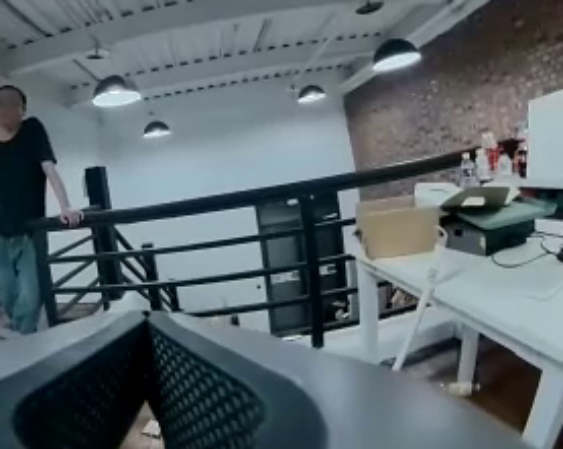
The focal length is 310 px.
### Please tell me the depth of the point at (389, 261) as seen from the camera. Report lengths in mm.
982

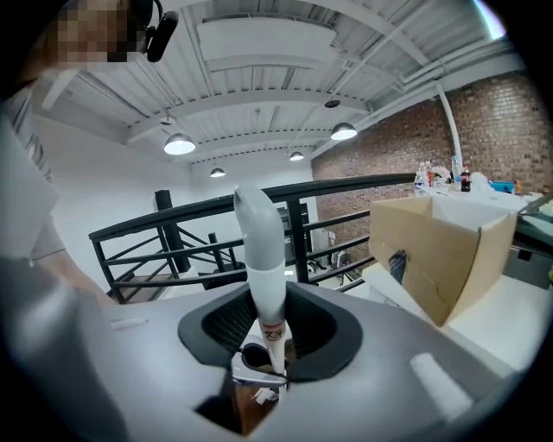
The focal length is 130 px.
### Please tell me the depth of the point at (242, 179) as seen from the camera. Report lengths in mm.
5668

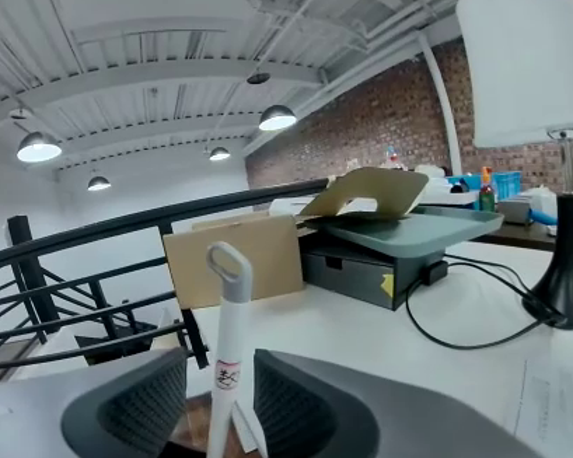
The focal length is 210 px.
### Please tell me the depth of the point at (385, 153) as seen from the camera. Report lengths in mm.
3088

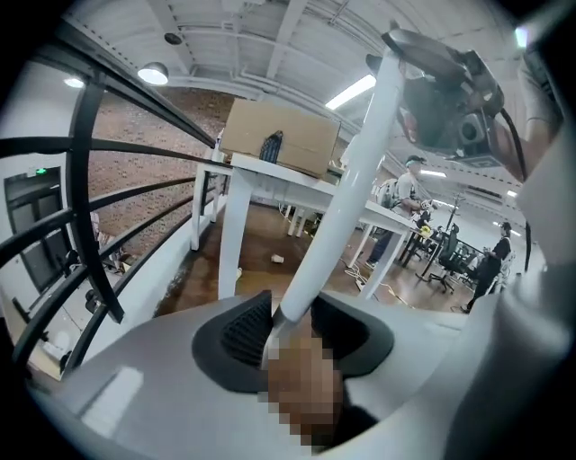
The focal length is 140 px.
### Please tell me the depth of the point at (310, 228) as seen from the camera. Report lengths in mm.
2643

